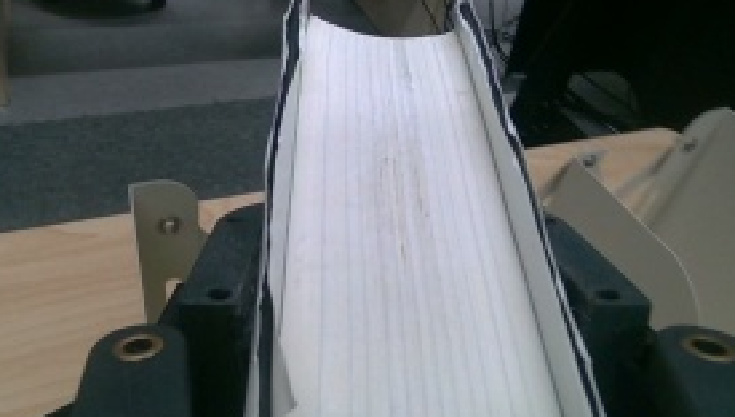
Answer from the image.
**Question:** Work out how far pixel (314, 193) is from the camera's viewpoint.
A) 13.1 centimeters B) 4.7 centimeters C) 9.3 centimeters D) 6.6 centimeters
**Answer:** C

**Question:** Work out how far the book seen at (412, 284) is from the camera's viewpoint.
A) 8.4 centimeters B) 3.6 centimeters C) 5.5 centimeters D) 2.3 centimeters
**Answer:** A

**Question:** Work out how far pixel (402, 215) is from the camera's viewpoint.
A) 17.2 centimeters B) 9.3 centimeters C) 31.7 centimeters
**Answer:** B

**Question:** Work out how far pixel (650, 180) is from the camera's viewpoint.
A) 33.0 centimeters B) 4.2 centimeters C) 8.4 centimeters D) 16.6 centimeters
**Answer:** A

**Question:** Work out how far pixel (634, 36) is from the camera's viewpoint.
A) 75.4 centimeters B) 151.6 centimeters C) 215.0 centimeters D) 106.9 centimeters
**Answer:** B

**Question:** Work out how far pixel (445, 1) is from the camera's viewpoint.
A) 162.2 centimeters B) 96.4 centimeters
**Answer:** A

